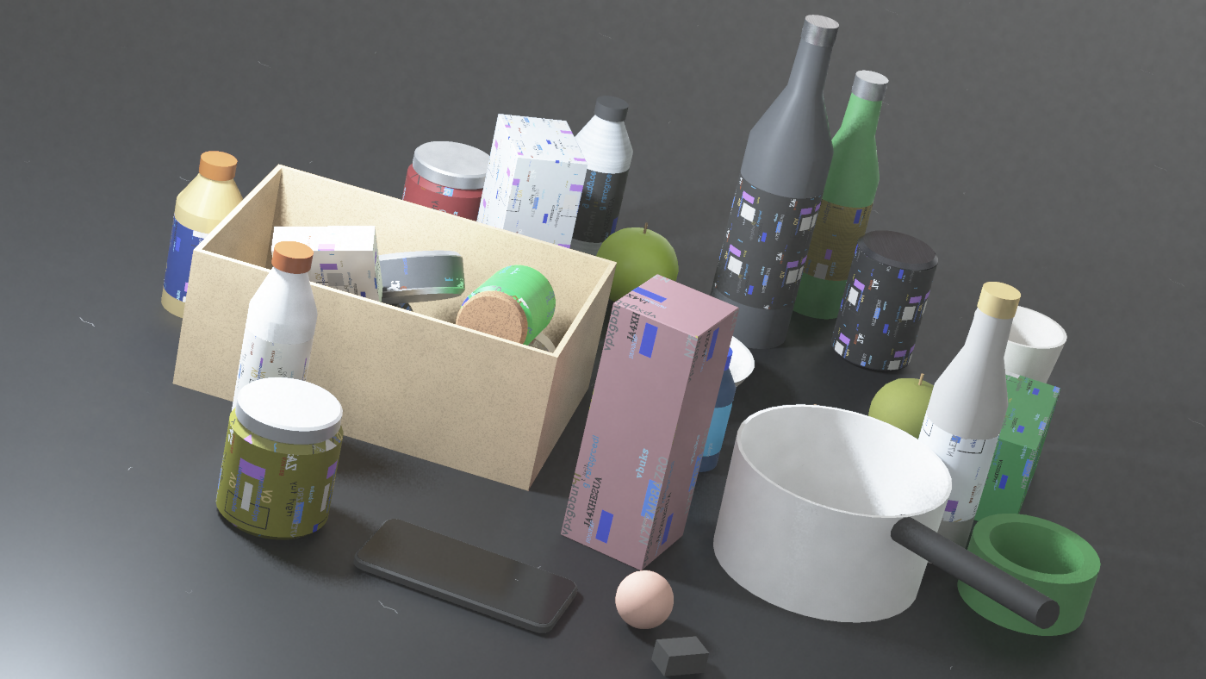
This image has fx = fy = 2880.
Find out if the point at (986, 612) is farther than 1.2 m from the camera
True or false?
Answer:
true
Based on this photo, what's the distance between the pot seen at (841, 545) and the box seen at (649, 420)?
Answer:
Estimated: 0.17 m.
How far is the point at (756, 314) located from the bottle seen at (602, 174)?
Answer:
That's roughly 0.21 m.
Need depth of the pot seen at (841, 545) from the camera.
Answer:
Its depth is about 2.15 m.
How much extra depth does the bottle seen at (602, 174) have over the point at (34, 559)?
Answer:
By about 0.61 m.
